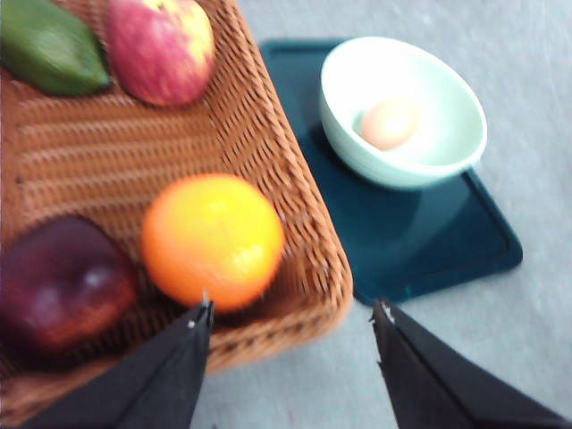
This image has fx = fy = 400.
How far is the red apple at column 161, row 49 from me, looking through this camera? Roughly is fine. Spell it out.

twenty-six centimetres

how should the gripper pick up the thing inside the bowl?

Gently, from above, with light force.

How far is the dark plum at column 58, row 286 away from the green fruit at column 49, row 49? Roughly is fine. Spell it out.

seventeen centimetres

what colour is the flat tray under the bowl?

The tray is a dark navy or teal blue.

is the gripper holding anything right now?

No, the jaws are open with nothing between them.

